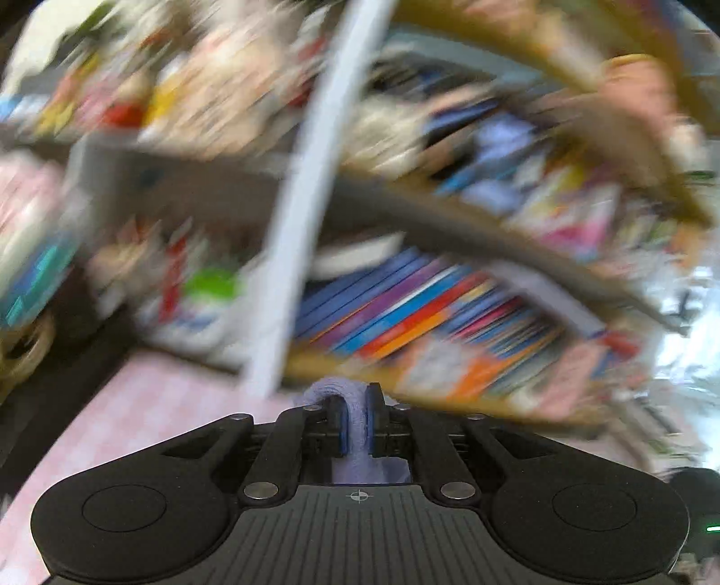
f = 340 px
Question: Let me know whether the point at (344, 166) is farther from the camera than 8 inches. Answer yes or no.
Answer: yes

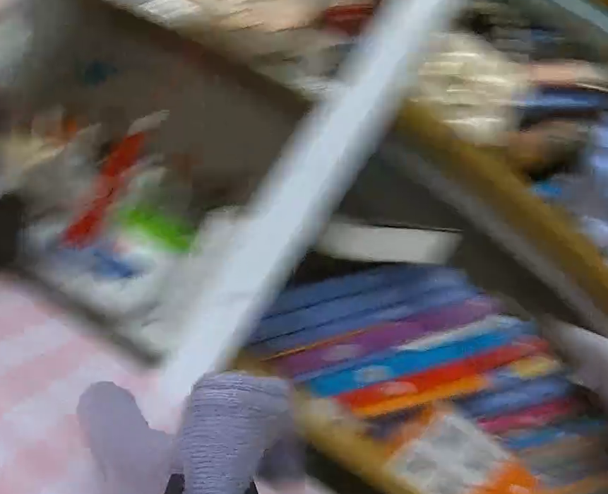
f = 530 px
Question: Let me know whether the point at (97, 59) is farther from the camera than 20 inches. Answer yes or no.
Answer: yes

